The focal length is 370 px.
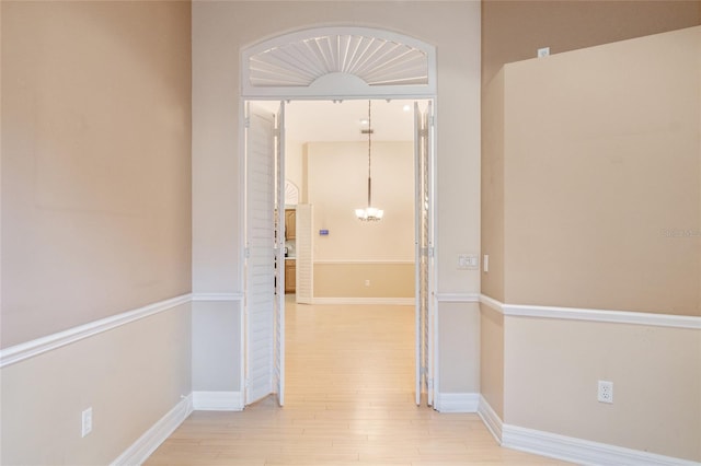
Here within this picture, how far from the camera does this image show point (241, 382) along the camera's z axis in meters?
3.01

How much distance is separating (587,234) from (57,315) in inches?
114

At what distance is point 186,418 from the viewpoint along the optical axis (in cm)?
284

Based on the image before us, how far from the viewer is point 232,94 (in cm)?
301

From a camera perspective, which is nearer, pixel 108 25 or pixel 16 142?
pixel 16 142

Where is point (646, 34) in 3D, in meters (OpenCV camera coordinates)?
(1.99, -1.33, 2.48)

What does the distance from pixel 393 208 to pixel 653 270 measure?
5943 millimetres

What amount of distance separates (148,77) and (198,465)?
2480 millimetres

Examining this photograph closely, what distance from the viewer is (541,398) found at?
7.88 ft

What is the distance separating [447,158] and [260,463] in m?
2.54

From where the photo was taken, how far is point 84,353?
1836mm

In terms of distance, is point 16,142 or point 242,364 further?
point 242,364

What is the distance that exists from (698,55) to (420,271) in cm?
221

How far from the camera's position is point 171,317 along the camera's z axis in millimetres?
2682

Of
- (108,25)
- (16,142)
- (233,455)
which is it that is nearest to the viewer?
(16,142)

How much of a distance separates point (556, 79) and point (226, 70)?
2.44 metres

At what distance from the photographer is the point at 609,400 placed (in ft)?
7.32

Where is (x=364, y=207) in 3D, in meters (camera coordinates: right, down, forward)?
(0.30, -0.56, 8.03)

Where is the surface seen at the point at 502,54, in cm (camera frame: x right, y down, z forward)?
(116, -137, 283)

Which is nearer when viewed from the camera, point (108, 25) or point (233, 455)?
point (108, 25)

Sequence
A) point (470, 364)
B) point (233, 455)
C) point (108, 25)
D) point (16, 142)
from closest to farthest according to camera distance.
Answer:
point (16, 142) < point (108, 25) < point (233, 455) < point (470, 364)

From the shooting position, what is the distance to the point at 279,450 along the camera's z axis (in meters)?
2.44

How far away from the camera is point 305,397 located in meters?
3.23
